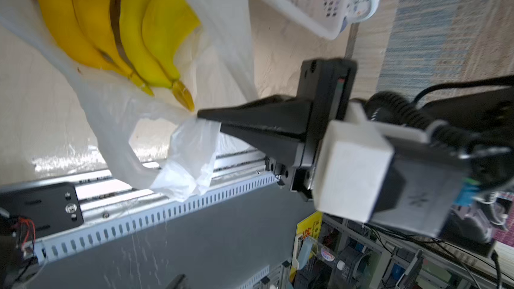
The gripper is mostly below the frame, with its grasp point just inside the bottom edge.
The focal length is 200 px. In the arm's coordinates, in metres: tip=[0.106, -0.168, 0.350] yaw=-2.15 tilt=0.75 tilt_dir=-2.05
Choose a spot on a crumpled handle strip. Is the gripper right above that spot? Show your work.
Crumpled handle strip: pixel (188, 159)
Where the gripper would land: (118, 142)
Offset right in the picture ≈ 0.009 m
Offset up in the picture ≈ 0.035 m, after correcting for the viewing angle (in raw pixels, the point is below the landing spot)
Picture right, in the arm's axes = (cos(yaw), sin(yaw)) = (cos(-2.15), sin(-2.15)) = (-0.547, -0.837)
Picture up, in the arm's axes = (-sin(yaw), cos(yaw)) = (0.837, -0.547)
Move = offset right · picture right + offset up · picture up = 0.009 · (-0.547, -0.837) + 0.035 · (0.837, -0.547) = (0.024, -0.027) m
Target = tip + move = (0.106, -0.168) + (0.024, -0.027) = (0.130, -0.195) m
Distance to move = √(0.024² + (-0.027)²) = 0.036 m
Lined up (within 0.02 m)? 0.036 ≥ 0.02, so no
